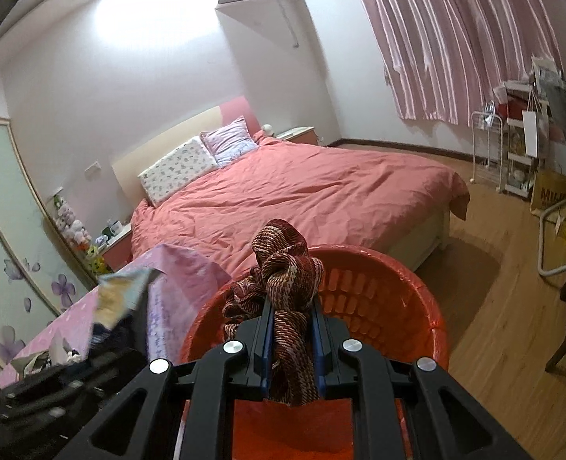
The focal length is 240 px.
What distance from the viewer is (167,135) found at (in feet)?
6.368

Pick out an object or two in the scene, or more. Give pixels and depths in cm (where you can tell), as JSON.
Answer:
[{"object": "maroon patterned cloth", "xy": [286, 282], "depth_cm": 10.1}, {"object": "orange basket", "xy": [423, 318], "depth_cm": 17.5}, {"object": "wardrobe door", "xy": [2, 219]}, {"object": "bed", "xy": [302, 191], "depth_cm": 107.6}, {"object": "wood floor", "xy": [502, 298]}]

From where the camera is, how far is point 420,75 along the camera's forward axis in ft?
5.147

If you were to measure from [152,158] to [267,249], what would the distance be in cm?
224.0

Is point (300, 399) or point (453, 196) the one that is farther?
point (453, 196)

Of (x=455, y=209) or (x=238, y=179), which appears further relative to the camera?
(x=238, y=179)

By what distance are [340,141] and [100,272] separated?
3.133 meters

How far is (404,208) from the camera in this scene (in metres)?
0.725

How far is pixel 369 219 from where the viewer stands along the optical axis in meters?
0.713

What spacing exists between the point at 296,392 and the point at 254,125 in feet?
8.084

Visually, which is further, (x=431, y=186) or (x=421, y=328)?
(x=431, y=186)

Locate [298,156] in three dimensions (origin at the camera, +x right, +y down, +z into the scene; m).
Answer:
(0.100, -0.479, 1.520)

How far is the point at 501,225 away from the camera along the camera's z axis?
1008 mm

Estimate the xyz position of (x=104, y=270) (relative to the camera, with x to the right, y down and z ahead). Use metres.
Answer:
(-1.696, 0.362, 1.815)

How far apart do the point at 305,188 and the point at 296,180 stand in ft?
0.495

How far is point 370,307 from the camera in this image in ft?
0.961

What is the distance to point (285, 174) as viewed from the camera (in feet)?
4.368

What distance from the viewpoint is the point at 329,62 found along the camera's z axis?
2.348m
